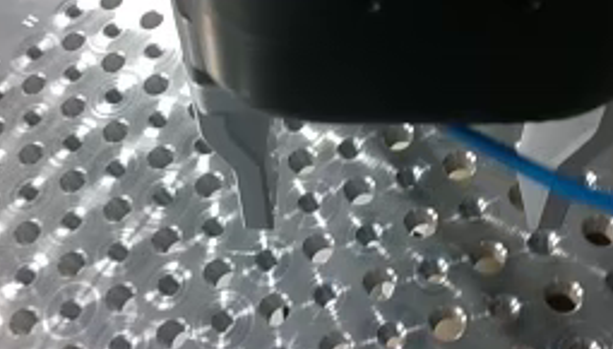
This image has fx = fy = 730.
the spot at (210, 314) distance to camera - 19.5 centimetres
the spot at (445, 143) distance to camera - 20.2 centimetres
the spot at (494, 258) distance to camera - 18.3 centimetres
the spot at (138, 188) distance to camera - 22.1 centimetres
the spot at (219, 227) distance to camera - 20.7 centimetres
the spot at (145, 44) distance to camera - 24.9 centimetres
